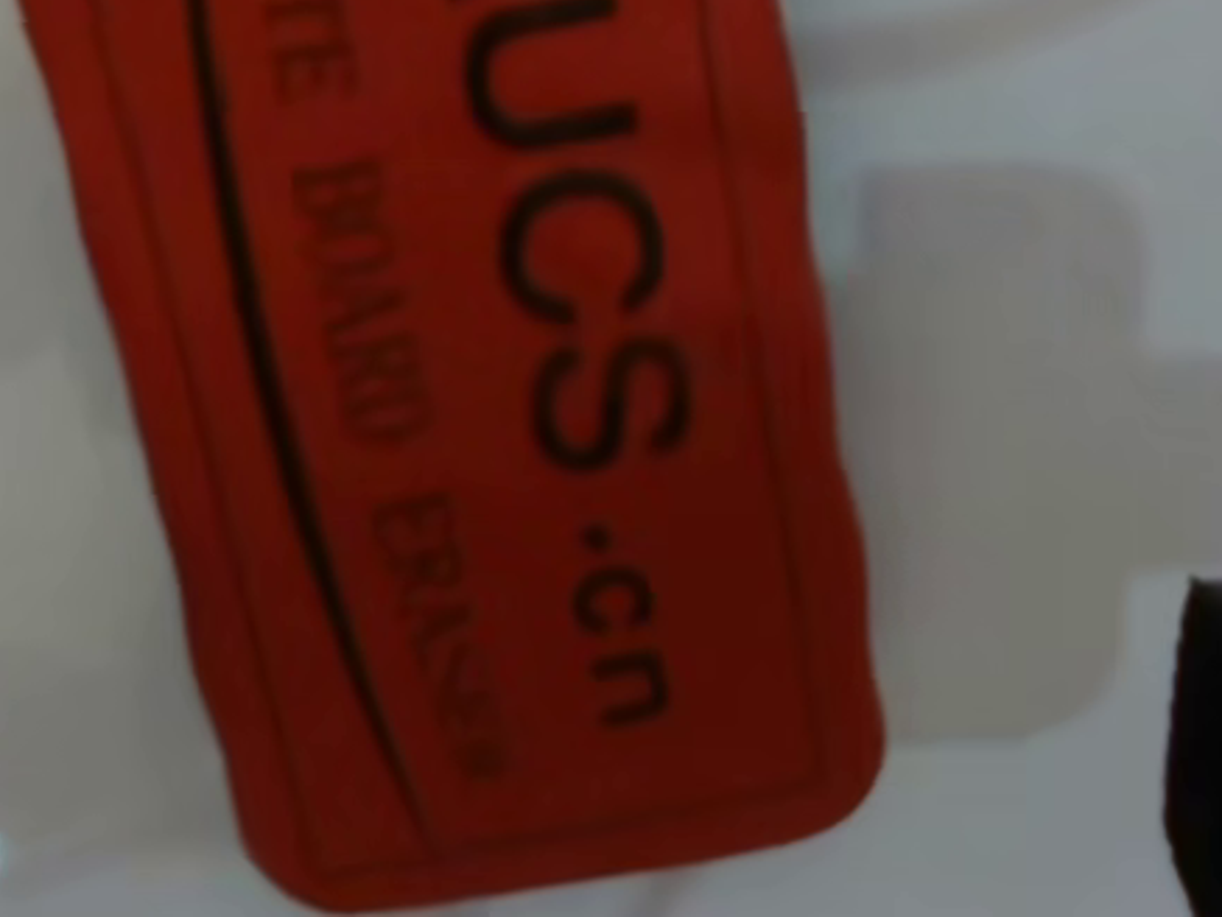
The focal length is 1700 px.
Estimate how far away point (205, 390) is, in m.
0.132
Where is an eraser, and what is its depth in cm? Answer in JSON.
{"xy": [432, 219], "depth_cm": 12.7}
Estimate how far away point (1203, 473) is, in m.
0.162
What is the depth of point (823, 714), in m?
0.141
